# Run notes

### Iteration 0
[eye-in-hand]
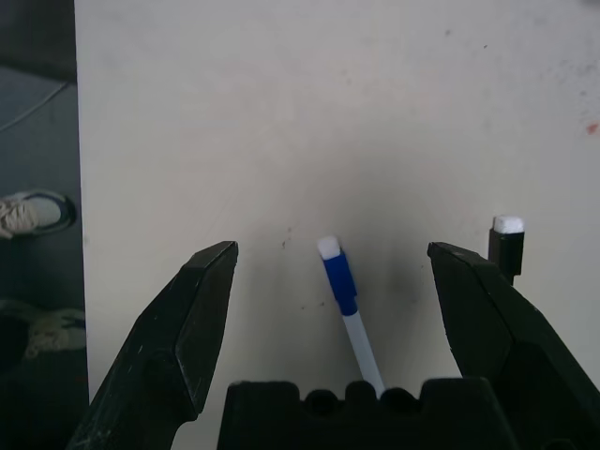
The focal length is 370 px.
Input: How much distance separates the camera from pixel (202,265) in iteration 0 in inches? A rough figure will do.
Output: Approx. 4 inches

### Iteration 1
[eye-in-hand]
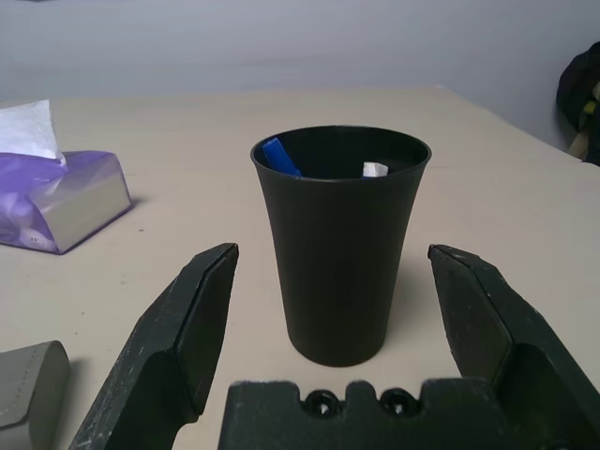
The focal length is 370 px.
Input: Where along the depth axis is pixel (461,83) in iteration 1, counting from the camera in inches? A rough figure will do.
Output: Approx. 55 inches
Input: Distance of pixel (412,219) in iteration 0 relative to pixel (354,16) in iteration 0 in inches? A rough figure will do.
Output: Approx. 4 inches
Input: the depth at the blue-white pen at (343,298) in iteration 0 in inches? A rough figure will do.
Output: Approx. 8 inches
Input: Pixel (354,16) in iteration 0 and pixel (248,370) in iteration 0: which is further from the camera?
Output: Pixel (248,370) in iteration 0
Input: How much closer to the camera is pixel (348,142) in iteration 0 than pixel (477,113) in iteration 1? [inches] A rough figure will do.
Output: 21 inches
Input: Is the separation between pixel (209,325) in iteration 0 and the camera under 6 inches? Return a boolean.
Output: True
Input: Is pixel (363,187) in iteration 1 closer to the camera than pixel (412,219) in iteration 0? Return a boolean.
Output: True
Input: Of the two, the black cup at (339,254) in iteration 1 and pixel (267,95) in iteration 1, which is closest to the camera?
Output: The black cup at (339,254) in iteration 1
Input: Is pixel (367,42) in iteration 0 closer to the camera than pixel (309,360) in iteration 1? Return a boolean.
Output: True
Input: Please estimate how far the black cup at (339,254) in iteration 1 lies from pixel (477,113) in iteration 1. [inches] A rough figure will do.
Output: Approx. 27 inches
